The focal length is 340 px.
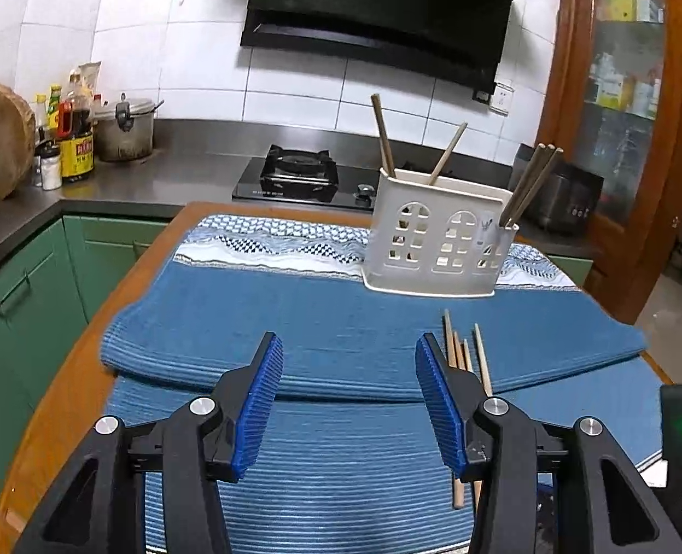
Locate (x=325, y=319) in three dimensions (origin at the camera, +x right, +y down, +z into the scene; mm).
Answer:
(-16, 45, 361)

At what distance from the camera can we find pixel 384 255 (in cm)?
40.2

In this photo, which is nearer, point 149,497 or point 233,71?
point 149,497

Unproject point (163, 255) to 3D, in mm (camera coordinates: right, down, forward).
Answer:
(-250, -27, 427)

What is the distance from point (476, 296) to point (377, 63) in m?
0.879

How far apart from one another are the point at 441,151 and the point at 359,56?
1.543 ft

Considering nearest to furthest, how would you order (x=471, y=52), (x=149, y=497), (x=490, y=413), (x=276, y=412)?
(x=490, y=413) → (x=149, y=497) → (x=276, y=412) → (x=471, y=52)

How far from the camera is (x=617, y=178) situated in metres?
0.849

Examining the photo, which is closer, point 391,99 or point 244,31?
point 244,31

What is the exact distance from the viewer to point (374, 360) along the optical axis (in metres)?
0.312

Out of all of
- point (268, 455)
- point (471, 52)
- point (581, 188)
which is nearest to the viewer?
point (268, 455)

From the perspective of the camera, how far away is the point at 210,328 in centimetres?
30.5

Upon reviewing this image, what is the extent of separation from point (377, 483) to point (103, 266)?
0.794 m

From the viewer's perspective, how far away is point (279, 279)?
41.2 cm

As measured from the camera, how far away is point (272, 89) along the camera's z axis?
998 mm

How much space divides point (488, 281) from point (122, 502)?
464 mm

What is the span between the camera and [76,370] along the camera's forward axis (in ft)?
0.772

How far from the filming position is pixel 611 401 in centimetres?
28.5

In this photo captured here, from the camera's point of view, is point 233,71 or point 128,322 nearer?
point 128,322

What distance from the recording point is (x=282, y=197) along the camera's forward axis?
2.431 feet

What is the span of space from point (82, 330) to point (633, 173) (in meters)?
1.781

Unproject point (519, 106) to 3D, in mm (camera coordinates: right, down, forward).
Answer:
(726, -682, 1105)

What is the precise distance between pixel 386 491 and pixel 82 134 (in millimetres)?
993
